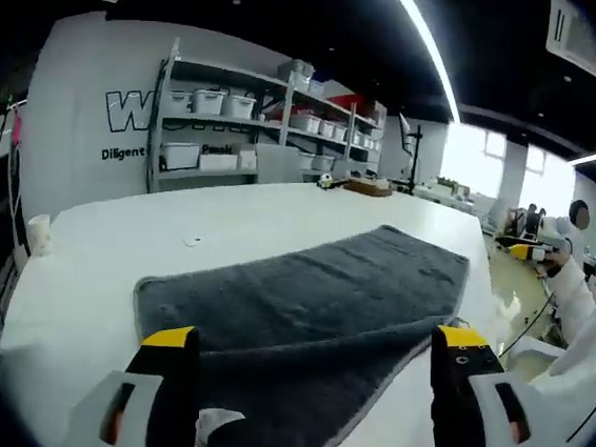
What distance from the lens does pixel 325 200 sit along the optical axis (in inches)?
41.07

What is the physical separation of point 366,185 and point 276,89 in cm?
206.4

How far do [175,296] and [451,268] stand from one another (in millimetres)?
580

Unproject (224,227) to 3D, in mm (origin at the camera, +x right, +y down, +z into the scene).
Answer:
(-192, 10, 562)

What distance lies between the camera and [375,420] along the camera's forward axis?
13.7cm

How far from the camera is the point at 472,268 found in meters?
0.473

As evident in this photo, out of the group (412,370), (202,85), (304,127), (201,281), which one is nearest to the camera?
(412,370)

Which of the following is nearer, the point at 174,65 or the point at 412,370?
the point at 412,370

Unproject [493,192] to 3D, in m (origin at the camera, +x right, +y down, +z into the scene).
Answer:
(5.043, -0.877, 4.097)

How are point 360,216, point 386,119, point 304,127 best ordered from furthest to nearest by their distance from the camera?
point 386,119
point 304,127
point 360,216

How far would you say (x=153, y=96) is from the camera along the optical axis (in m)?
1.788

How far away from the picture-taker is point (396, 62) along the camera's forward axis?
2742 millimetres

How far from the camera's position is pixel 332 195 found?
1.212 metres

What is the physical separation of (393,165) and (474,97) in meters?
3.031

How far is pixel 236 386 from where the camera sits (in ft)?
0.535

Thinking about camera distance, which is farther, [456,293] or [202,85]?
[202,85]

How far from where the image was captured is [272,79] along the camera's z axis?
2198mm

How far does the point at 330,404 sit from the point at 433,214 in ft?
4.201

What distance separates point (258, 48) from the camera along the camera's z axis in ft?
8.184

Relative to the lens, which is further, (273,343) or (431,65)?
(431,65)

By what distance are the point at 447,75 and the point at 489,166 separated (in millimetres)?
3429

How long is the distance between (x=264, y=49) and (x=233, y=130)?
1408mm

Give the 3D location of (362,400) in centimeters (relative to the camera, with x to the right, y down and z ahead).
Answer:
(5.9, 17.0, 15.7)
